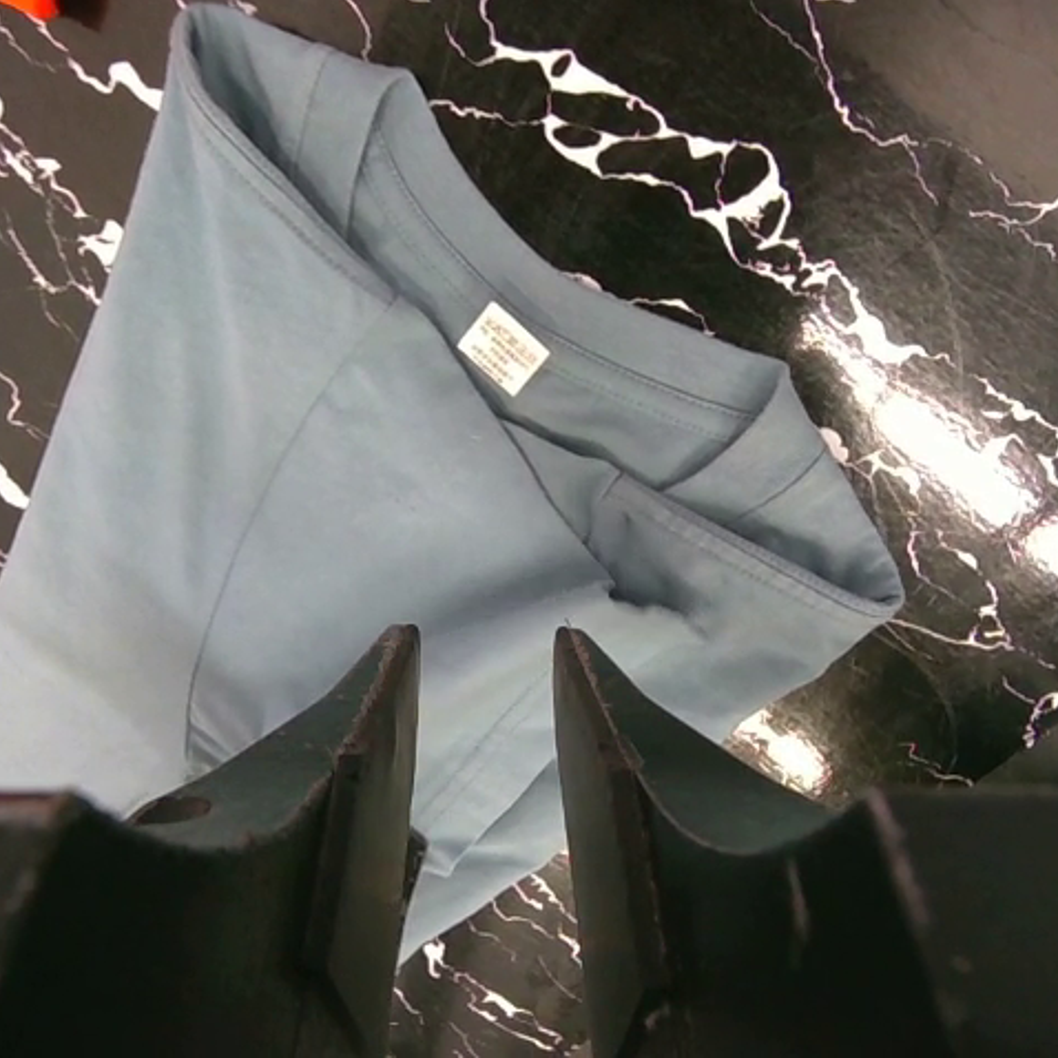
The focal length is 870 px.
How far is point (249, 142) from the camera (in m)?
0.261
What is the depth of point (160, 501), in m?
0.350
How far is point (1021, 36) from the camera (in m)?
0.221
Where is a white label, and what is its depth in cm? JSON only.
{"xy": [496, 344], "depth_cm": 28.3}
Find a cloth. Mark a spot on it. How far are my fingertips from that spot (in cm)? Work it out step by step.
Where the fingertips would meet: pixel (483, 649), depth ≈ 14.9 cm
Cloth: pixel (279, 476), depth ≈ 33.1 cm
Forward = object depth - fingertip depth = 33.1 - 14.9 = 18.2 cm
Right of the fingertips ≈ -8.0 cm
Down from the fingertips ≈ -4.2 cm
Total distance = √(forward² + right² + down²) = √(18.2² + (-8.0)² + (-4.2)²) = 20.3 cm
